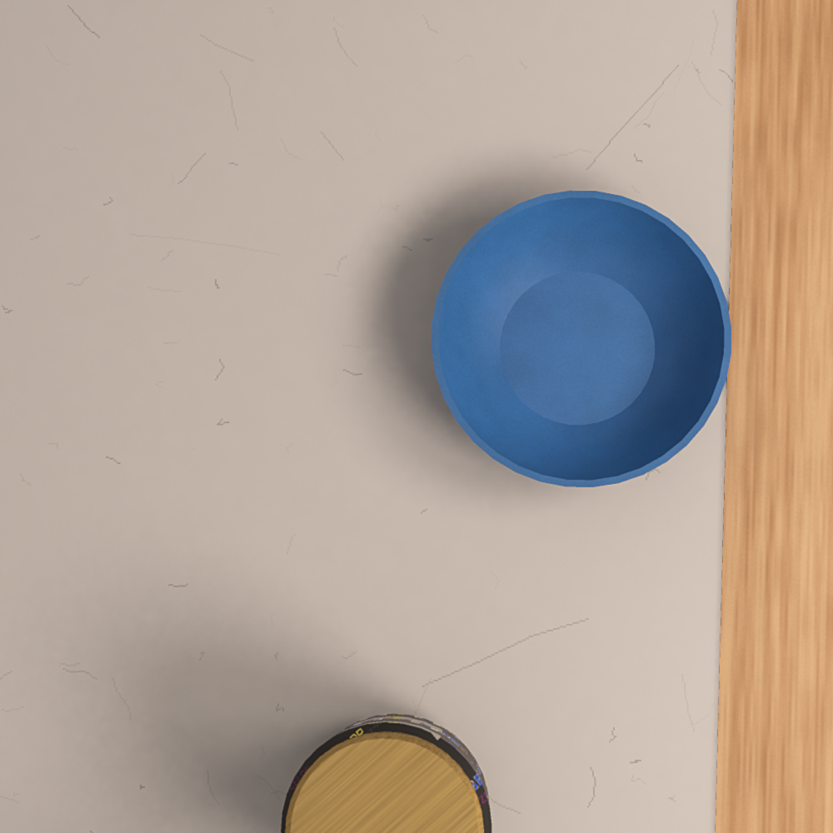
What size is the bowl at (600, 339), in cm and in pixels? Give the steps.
Physical size ≈ 12.4 cm
Edges: (431, 339), (730, 339)
Size in the image = 730 - 431 = 299 px
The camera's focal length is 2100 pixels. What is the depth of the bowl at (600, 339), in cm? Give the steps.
Distance = focal length × physical size / size in the image = 2100 × 12.4 / 299 = 87.1 cm
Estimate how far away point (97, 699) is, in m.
0.896
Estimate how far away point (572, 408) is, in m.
0.900
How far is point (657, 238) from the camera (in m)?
0.885
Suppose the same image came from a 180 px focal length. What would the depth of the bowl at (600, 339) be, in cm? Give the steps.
Distance = focal length × physical size / size in the image = 180 × 12.4 / 299 = 7.5 cm
